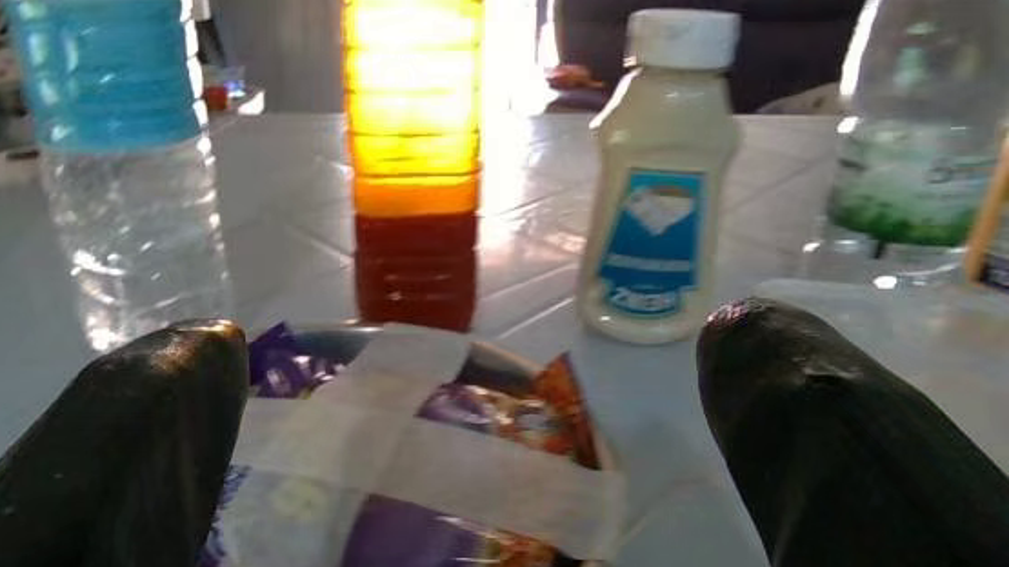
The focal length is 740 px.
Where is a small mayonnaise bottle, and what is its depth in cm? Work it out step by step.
Pixel: (668, 131)
Endpoints: (647, 341), (675, 10)
Apparent size = sqrt((675 - 647)^2 + (341 - 10)^2) = 332 px
Actual size ≈ 13.8 cm
Distance from the camera = focal length * actual size / apparent size = 740 * 13.8 / 332 = 30.8 cm
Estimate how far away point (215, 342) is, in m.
0.09
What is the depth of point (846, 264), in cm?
33.4
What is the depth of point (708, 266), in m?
0.33
